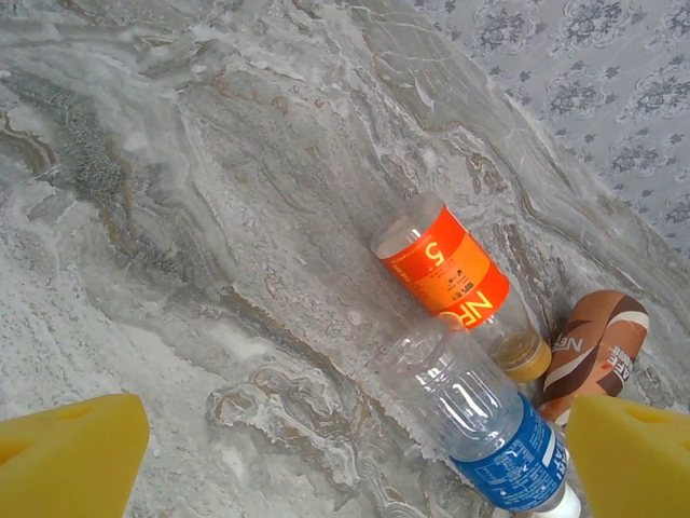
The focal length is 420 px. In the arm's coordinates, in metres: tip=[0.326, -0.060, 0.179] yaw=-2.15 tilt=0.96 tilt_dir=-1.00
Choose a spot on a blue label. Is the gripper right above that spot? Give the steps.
Blue label: at (523, 474)
Spot straight below the gripper: (200, 429)
Error right in the image ≈ 0.176 m
Error up in the image ≈ -0.025 m
Image right, in the arm's axes = (cos(yaw), sin(yaw)) = (cos(-2.15), sin(-2.15)) = (-0.547, -0.837)
Image up, in the arm's axes = (-sin(yaw), cos(yaw)) = (0.837, -0.547)
Move = error right × image right + error up × image up = 0.176 × (-0.547, -0.837) + (-0.025) × (0.837, -0.547) = (-0.117, -0.134) m
Goal = tip + move = (0.326, -0.060) + (-0.117, -0.134) = (0.209, -0.194) m
Length of the move = √((-0.117)² + (-0.134)²) = 0.178 m
Lined up (within 0.02 m)? 0.178 ≥ 0.02, so no
